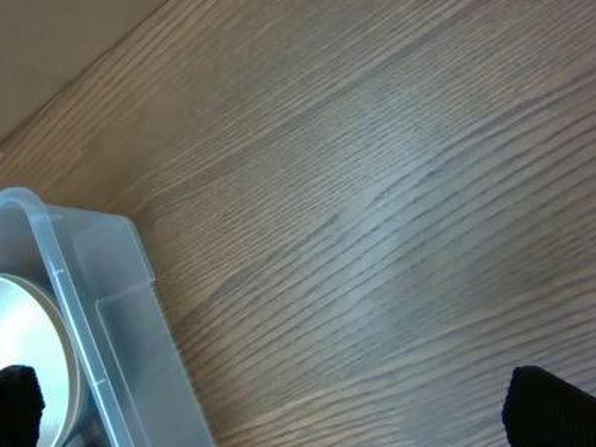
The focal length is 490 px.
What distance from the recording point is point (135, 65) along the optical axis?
1.508 feet

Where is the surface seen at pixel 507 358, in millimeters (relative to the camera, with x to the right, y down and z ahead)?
(154, 100, 372)

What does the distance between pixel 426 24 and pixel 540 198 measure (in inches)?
6.17

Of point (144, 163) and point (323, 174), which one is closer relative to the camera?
point (323, 174)

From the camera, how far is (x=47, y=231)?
33.2cm

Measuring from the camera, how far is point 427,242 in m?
0.387

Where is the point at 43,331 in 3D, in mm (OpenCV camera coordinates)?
(-211, 89, 391)

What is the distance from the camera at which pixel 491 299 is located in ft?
1.228

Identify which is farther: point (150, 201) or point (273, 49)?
point (150, 201)

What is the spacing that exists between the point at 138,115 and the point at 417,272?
29.3cm

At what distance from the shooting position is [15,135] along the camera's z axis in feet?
1.655

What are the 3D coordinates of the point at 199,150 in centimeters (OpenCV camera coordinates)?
(-9.0, -6.7, 44.2)

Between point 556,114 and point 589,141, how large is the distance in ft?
0.095

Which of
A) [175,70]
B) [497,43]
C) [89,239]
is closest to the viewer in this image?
[497,43]

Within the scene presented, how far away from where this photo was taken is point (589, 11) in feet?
1.154

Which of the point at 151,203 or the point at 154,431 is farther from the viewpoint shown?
the point at 151,203

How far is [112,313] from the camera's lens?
0.399 m

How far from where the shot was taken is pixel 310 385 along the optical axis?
0.416 meters

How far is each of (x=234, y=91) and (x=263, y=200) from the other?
100mm

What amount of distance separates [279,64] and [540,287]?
0.269 metres

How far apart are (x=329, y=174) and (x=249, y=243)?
0.093 meters

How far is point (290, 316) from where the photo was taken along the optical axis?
42.0cm

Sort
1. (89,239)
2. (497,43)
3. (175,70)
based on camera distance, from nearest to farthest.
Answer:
1. (497,43)
2. (89,239)
3. (175,70)
